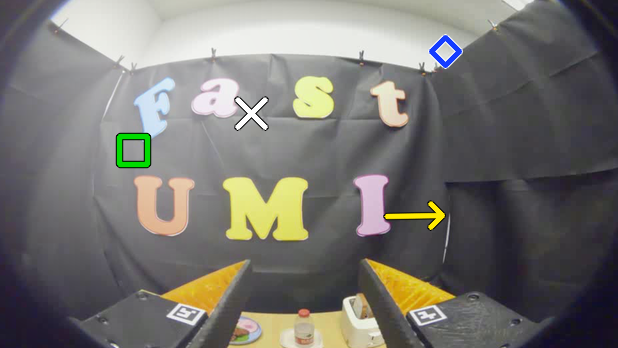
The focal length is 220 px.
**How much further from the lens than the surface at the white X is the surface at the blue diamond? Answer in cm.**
25

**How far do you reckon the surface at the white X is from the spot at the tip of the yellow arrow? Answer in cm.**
106

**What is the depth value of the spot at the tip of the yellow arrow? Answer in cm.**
88

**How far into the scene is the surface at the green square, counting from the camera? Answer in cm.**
78

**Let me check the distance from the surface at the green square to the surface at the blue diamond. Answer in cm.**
222

